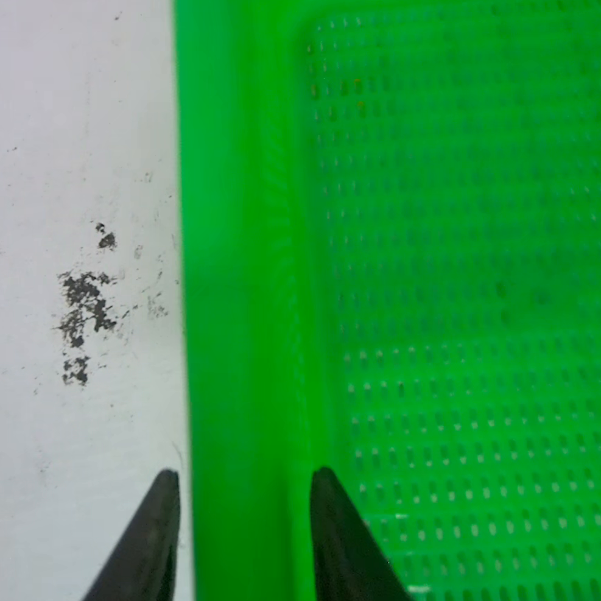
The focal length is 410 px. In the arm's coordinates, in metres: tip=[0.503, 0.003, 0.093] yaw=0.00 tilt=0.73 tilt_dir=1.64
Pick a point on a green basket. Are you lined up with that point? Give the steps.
Green basket: pixel (505, 99)
Spot straight below the gripper: (241, 488)
Offset right in the picture: about 0.118 m
Offset up in the picture: about 0.136 m
Picture right, in the arm's axes = (cos(yaw), sin(yaw)) = (cos(0.00), sin(0.00)) = (1.000, 0.000)
Picture up, in the arm's axes = (-sin(yaw), cos(yaw)) = (0.000, 1.000)
Move = offset right * picture right + offset up * picture up = 0.118 * (1.000, 0.000) + 0.136 * (0.000, 1.000) = (0.118, 0.136) m
New position = tip + move = (0.503, 0.003) + (0.118, 0.136) = (0.621, 0.139) m
Distance to move = sqrt(0.118^2 + 0.136^2) = 0.180 m
Lined up (within 0.02 m)? 0.180 >= 0.02, so no
